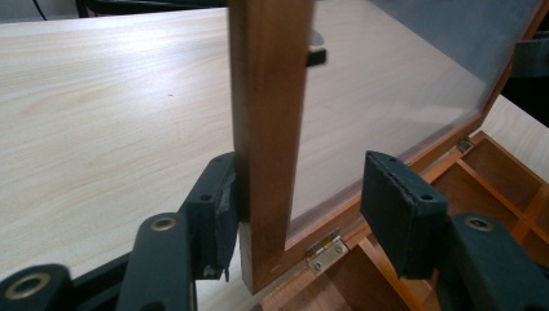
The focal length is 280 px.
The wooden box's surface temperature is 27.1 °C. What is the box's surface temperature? The box's surface temperature is 27.1 °C.
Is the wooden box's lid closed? No, the lid is standing open.
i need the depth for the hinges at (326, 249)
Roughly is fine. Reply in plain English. The camera is 13 cm from the hinges at (326, 249).
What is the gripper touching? The lid's wooden frame
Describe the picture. A black gripper is at the raised, wood-framed clear lid of a brown compartmented box on a pale wood-grain table.
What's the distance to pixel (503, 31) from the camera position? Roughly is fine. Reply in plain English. Somewhere near 20 cm.
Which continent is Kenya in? Africa
